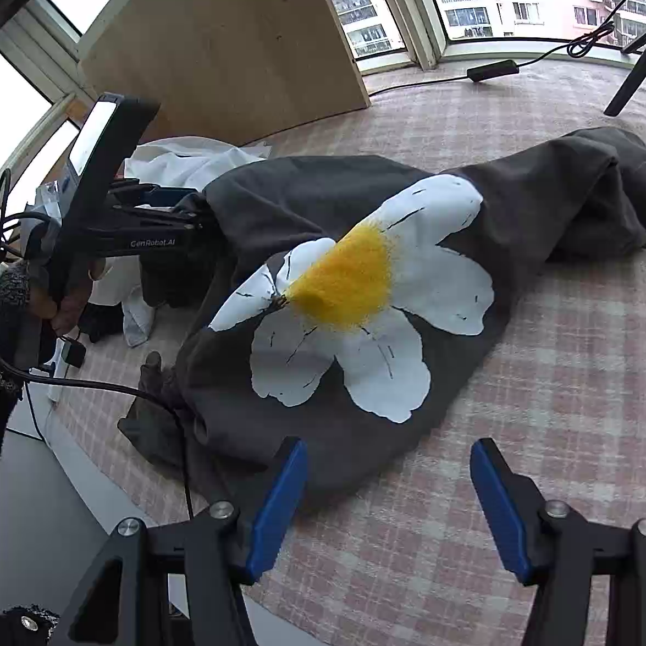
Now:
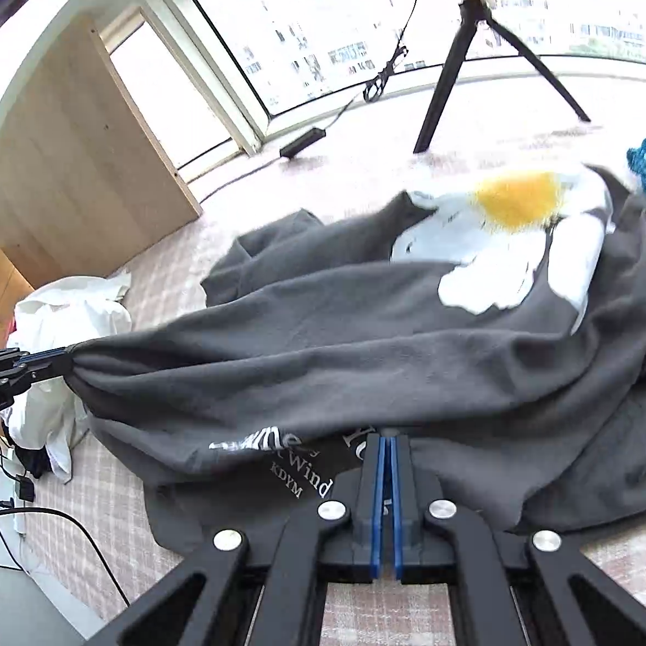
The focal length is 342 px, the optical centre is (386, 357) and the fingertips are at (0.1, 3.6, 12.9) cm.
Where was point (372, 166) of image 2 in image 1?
[564, 111]
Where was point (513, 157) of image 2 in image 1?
out of view
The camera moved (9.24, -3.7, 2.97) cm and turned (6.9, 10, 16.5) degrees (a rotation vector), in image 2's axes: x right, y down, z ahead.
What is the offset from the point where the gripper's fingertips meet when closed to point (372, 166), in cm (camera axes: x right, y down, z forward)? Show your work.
In image 1: (564, 111)
Lens distortion: too large to triangulate
Depth by eye: about 27.8 cm
Right of the camera: about -1.3 cm
Down from the camera: about -17.5 cm
Offset = (right, down, depth) - fingertips = (-1.3, -17.5, 27.8) - (0.1, 3.6, 12.9) = (-1.4, -21.1, 14.9) cm
Between the fingers? no
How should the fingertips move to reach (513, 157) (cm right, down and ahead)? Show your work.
In image 1: out of view, so can't triangulate
Depth by eye: about 24.2 cm
Right of the camera: about 10.9 cm
Down from the camera: about -17.1 cm
Offset = (right, down, depth) - fingertips = (10.9, -17.1, 24.2) - (0.1, 3.6, 12.9) = (10.8, -20.7, 11.3) cm
Between the fingers? no
